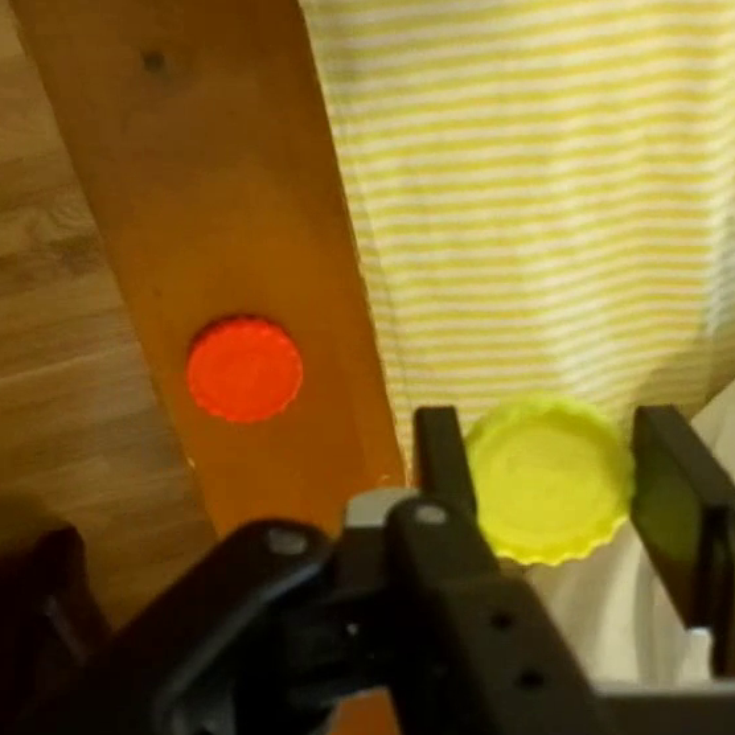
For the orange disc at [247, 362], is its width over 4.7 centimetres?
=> no
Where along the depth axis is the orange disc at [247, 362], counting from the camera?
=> 10.7 inches
